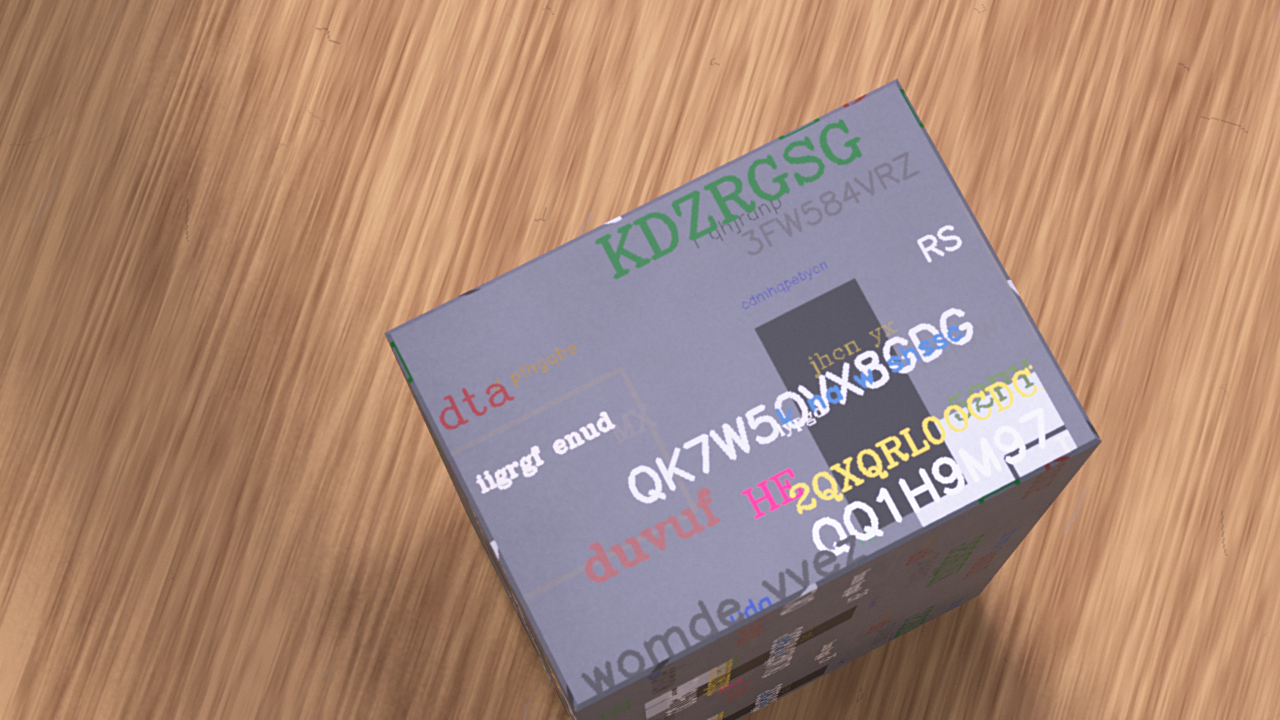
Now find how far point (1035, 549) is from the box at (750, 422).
Around 18.4 cm.
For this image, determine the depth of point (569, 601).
Estimated at 40.0 cm.
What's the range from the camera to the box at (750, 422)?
Approximately 40.6 cm.
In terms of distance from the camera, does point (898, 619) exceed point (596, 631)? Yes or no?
Yes
